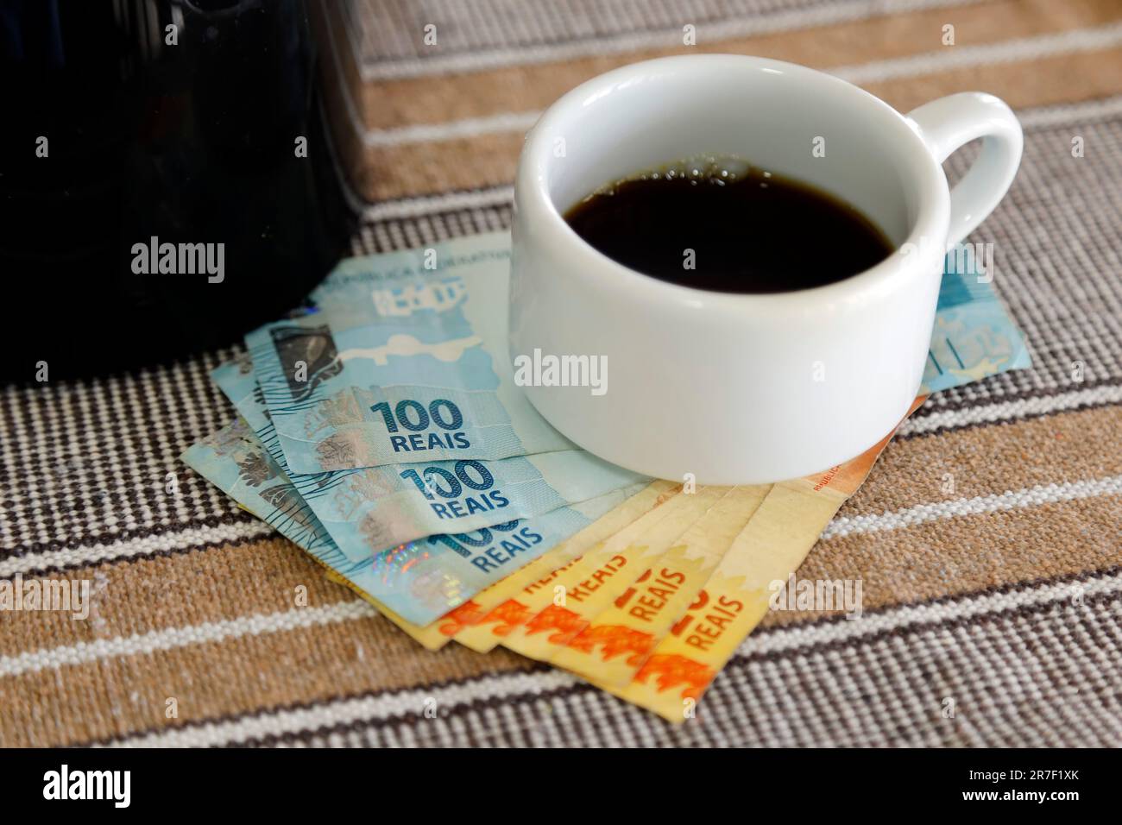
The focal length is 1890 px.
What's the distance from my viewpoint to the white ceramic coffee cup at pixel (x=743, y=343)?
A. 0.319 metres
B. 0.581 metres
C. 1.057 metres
A.
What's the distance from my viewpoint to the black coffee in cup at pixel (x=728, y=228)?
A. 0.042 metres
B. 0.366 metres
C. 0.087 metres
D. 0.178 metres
B.
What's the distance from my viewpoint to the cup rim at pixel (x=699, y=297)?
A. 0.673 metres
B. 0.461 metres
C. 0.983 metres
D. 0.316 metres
D.
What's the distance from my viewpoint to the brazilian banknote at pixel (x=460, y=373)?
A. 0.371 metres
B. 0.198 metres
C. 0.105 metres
A.
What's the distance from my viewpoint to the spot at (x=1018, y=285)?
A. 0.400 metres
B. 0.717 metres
A.
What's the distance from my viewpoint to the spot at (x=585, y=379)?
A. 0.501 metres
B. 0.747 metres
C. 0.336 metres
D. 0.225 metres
C.
